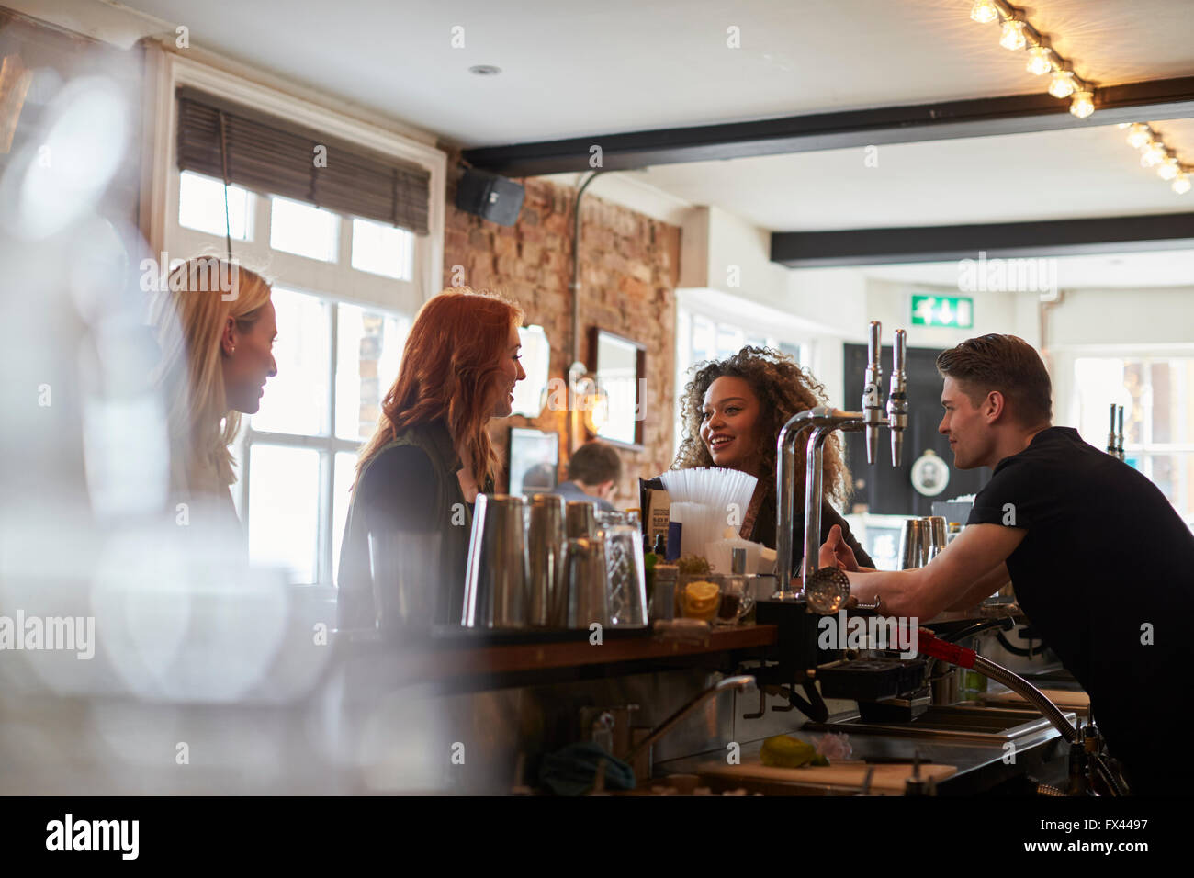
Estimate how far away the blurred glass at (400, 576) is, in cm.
171.0
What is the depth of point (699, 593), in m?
2.227
